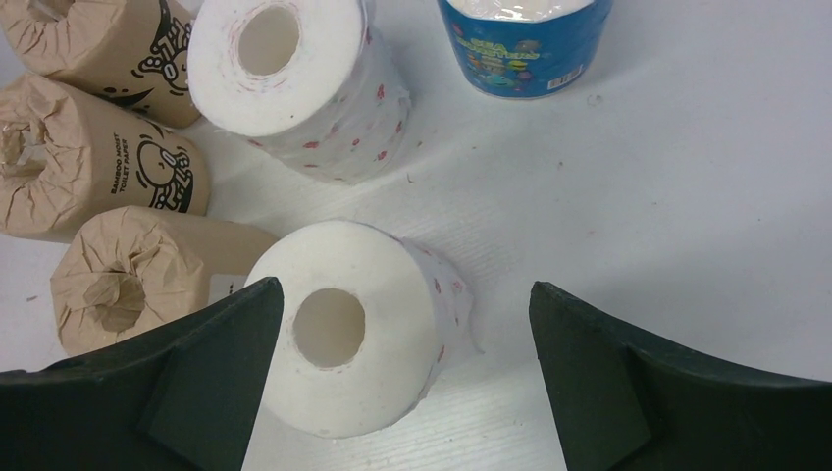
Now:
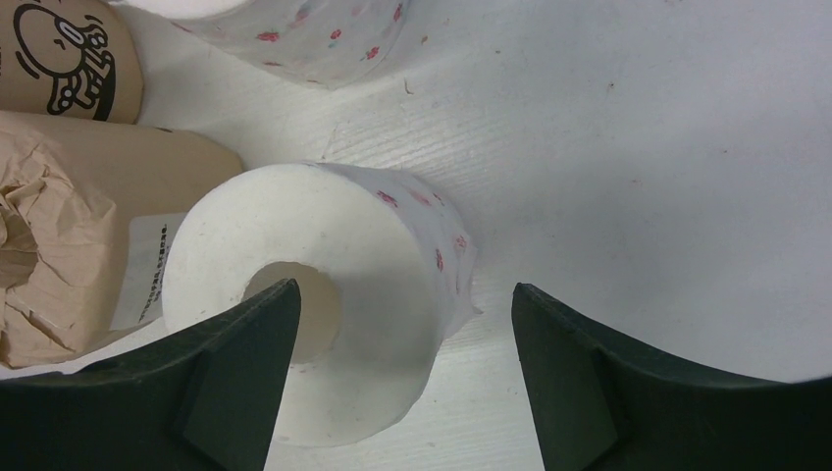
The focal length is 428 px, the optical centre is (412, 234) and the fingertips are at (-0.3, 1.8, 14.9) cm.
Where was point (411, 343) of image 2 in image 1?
[418, 343]
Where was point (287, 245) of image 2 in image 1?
[328, 276]
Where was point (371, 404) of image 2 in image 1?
[392, 394]
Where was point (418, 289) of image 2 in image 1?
[421, 301]
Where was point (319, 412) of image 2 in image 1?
[353, 404]
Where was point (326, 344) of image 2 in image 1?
[356, 348]
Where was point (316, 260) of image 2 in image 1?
[348, 285]
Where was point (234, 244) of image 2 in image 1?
[289, 279]
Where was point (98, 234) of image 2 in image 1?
[190, 284]
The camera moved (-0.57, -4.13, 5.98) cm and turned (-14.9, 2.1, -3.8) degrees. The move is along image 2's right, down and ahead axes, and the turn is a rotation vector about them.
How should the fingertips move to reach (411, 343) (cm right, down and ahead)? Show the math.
In image 1: (418, 343)
Lens distortion: small
Without the rotation = (418, 343) rotated by (14.9, -2.1, 3.8) degrees = (399, 229)
Shift in y = 229 - 343 = -114 px
Pixels from centre = 229 - 234 = -5 px
Depth = (focal length × move down - pixels from centre × move ahead) / shift = (428 × (-4.13) - (-5) × 5.98) / (-114) = (-1767.64 - (-29.9)) / (-114) = -1737.74 / (-114) = 15.2 cm
Right of the camera = (x - centre x) × depth / focal length = (411 - 412) × 15.2 / 428 = 0.0 cm
Down from the camera = (y - centre y) × depth / focal length = (343 - 234) × 15.2 / 428 = 3.9 cm
Offset = (right, down, depth) - fingertips = (0.0, 3.9, 15.2) - (-0.3, 1.8, 14.9) = (0.3, 2.1, 0.3) cm
Would closing now pinch that exact spot? maybe
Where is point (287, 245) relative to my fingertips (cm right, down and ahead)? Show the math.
In image 1: (328, 276)
Lens distortion: small
Without the rotation = (328, 276) rotated by (14.9, -2.1, 3.8) degrees = (312, 158)
Shift in y = 158 - 245 = -87 px
Pixels from centre = 158 - 234 = -76 px
Depth = (focal length × move down - pixels from centre × move ahead) / shift = (428 × (-4.13) - (-76) × 5.98) / (-87) = (-1767.64 - (-454.48)) / (-87) = -1313.16 / (-87) = 15.1 cm
Right of the camera = (x - centre x) × depth / focal length = (287 - 412) × 15.1 / 428 = -4.4 cm
Down from the camera = (y - centre y) × depth / focal length = (245 - 234) × 15.1 / 428 = 0.4 cm
Offset = (right, down, depth) - fingertips = (-4.4, 0.4, 15.1) - (-0.3, 1.8, 14.9) = (-4.1, -1.4, 0.2) cm
Would closing now pinch that exact spot? maybe
